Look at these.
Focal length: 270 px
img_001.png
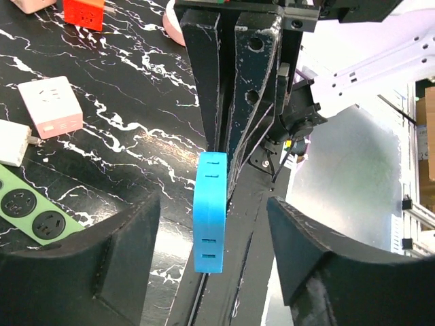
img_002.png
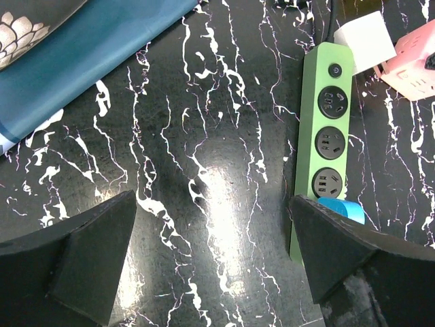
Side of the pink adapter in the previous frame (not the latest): left.
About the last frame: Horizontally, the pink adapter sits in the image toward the right.
